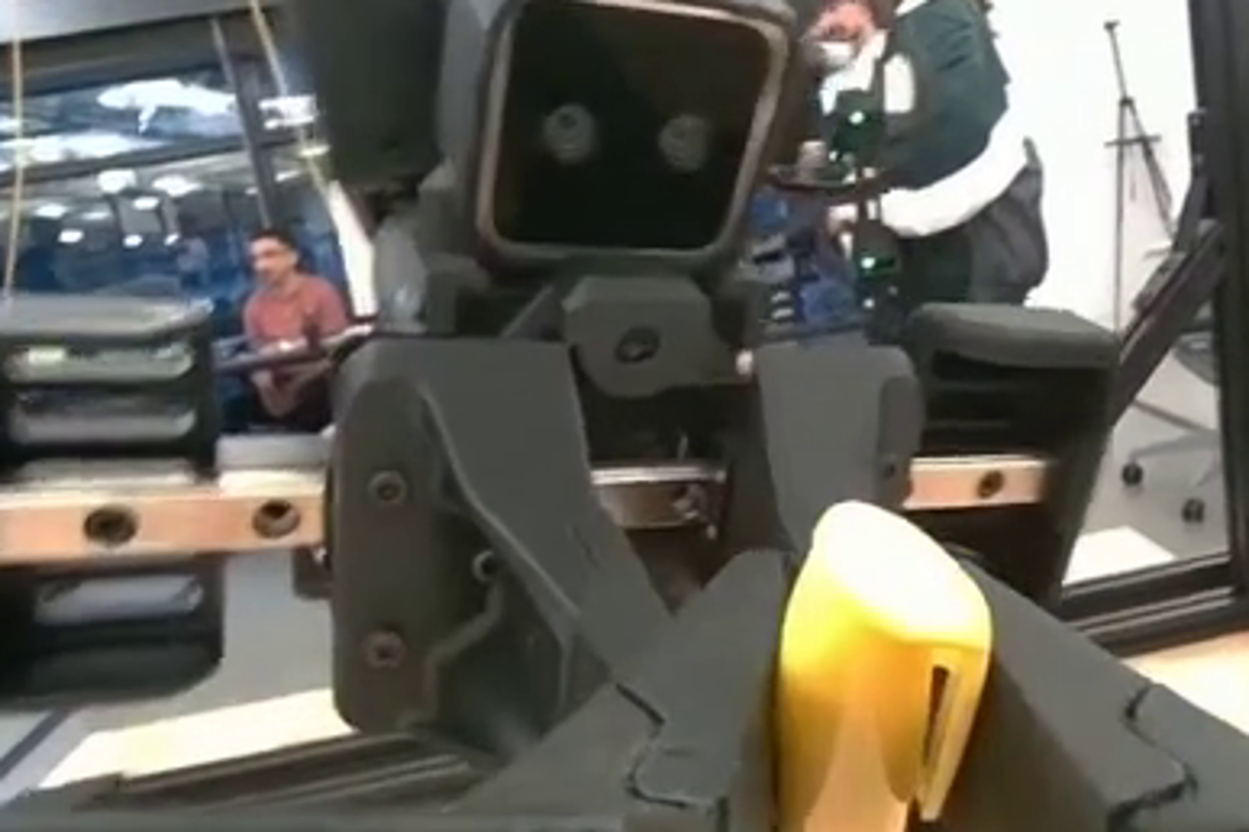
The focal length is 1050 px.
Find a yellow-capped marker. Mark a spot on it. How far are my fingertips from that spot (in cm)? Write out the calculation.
Where the fingertips would meet: pixel (855, 605), depth ≈ 11.0 cm
Yellow-capped marker: pixel (885, 627), depth ≈ 7.6 cm
Forward = object depth − fingertip depth = 7.6 − 11.0 = -3.4 cm
Right of the fingertips ≈ -0.1 cm
Down from the fingertips ≈ -0.4 cm
Distance = √(forward² + right² + down²) = √((-3.4)² + (-0.1)² + (-0.4)²) = 3.4 cm
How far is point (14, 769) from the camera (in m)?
2.657
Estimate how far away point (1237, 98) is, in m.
0.534
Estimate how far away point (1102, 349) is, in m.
0.195
